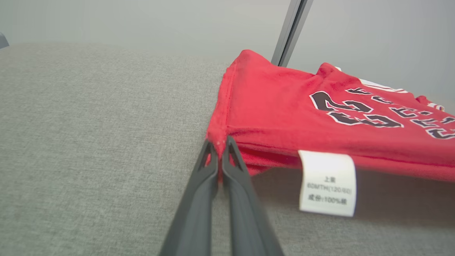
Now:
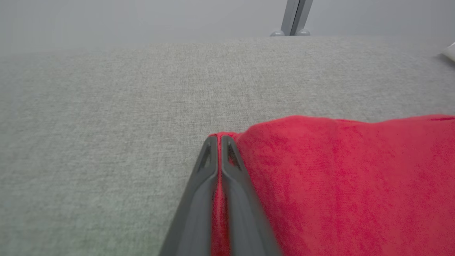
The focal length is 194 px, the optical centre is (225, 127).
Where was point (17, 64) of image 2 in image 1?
[119, 47]
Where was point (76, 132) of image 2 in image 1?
[162, 74]
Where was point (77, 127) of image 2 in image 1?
[162, 73]
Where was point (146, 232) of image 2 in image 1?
[194, 99]
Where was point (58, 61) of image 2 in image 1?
[142, 50]
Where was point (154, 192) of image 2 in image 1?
[196, 92]
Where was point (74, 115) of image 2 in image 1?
[160, 69]
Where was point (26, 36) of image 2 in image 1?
[85, 38]
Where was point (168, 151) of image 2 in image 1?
[201, 84]
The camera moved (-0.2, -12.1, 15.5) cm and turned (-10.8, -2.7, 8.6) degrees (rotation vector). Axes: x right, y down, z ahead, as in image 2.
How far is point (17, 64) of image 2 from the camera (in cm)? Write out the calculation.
In image 1: (119, 47)
Lens distortion: too large to triangulate
Depth ≈ 17.7 cm
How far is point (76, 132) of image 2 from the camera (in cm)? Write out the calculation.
In image 1: (162, 74)
Lens distortion: too large to triangulate
Depth ≈ 11.8 cm
